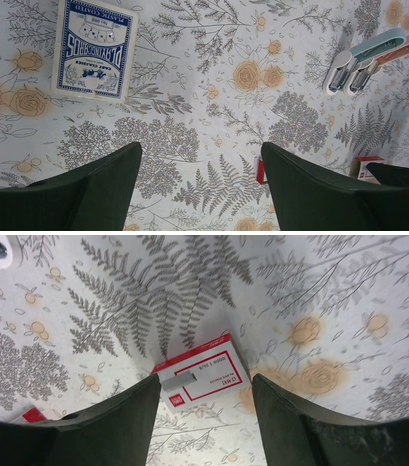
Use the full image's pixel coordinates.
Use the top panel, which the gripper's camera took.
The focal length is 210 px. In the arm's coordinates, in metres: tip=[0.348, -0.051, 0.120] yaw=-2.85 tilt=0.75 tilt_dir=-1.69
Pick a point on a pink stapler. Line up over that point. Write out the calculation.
Pink stapler: at (361, 79)
Where the gripper would land: (171, 116)
Gap right in the picture ≈ 0.296 m
Gap up in the picture ≈ 0.044 m
Picture right, in the arm's axes = (cos(yaw), sin(yaw)) = (cos(-2.85), sin(-2.85)) = (-0.958, -0.287)
Picture up, in the arm's axes = (-sin(yaw), cos(yaw)) = (0.287, -0.958)
Move = gap right × picture right + gap up × picture up = 0.296 × (-0.958, -0.287) + 0.044 × (0.287, -0.958) = (-0.271, -0.127) m
Target = tip + move = (0.348, -0.051) + (-0.271, -0.127) = (0.077, -0.178) m
Length of the move = √((-0.271)² + (-0.127)²) = 0.299 m
Lined up to begin with (within 0.02 m)? 0.299 ≥ 0.02, so no
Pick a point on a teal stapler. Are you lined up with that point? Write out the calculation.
Teal stapler: at (340, 72)
Where the gripper would land: (171, 116)
Gap right in the picture ≈ 0.251 m
Gap up in the picture ≈ 0.054 m
Picture right, in the arm's axes = (cos(yaw), sin(yaw)) = (cos(-2.85), sin(-2.85)) = (-0.958, -0.287)
Picture up, in the arm's axes = (-sin(yaw), cos(yaw)) = (0.287, -0.958)
Move = gap right × picture right + gap up × picture up = 0.251 × (-0.958, -0.287) + 0.054 × (0.287, -0.958) = (-0.225, -0.124) m
Target = tip + move = (0.348, -0.051) + (-0.225, -0.124) = (0.123, -0.175) m
Length of the move = √((-0.225)² + (-0.124)²) = 0.257 m
Lined up (within 0.02 m)? 0.257 ≥ 0.02, so no
